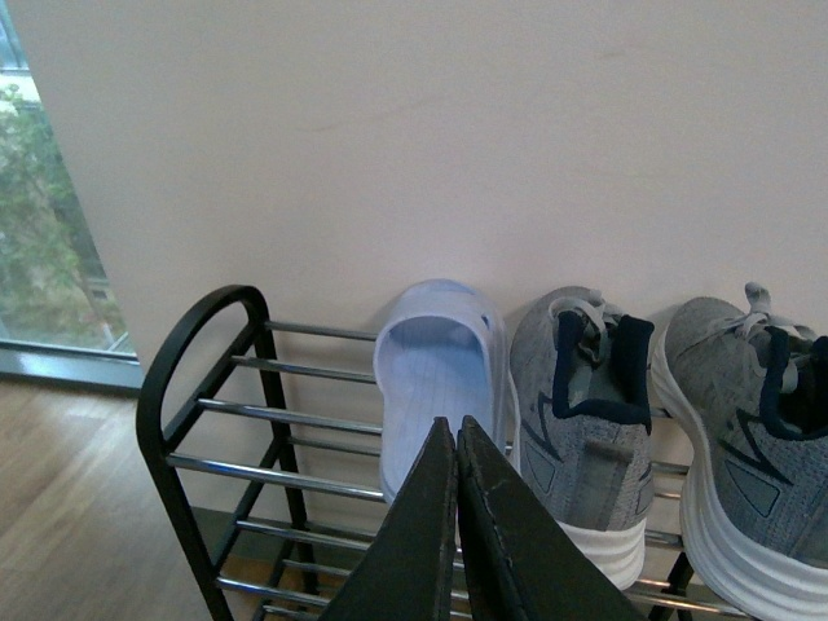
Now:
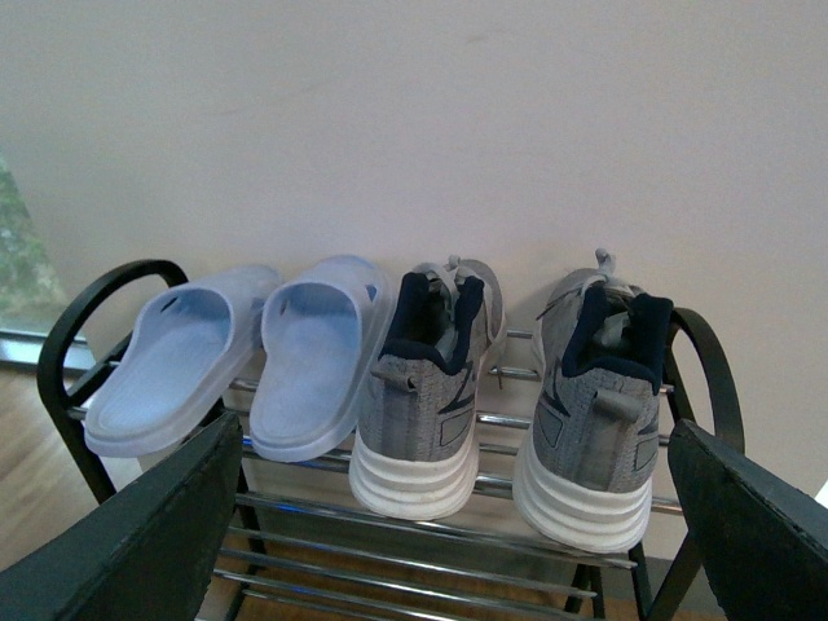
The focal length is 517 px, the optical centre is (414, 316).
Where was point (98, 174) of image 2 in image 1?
[87, 185]
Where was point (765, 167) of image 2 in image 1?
[774, 182]
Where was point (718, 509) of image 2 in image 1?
on the gripper
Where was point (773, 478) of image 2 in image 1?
on the gripper
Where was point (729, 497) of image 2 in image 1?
on the gripper
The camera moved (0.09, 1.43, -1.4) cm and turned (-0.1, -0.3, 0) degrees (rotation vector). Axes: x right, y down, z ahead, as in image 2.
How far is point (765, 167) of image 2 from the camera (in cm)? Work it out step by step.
Match in image 1: (774, 182)
Lens distortion: small
Without the rotation = (774, 182) rotated by (0.1, 0.3, 0) degrees = (778, 181)
Disparity in y = 181 - 167 = 14 px
Pixels from centre = 181 - 316 = -135 px
Depth = (focal length * move down - pixels from centre * move ahead) / disparity = (517 * 1.43 - (-135) * (-1.4)) / 14 = (739.31 - 189) / 14 = 550.31 / 14 = 39.3 cm
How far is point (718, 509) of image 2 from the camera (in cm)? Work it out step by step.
Match in image 1: it moves with the camera, so can't triangulate
Estimated depth ≈ 8.4 cm
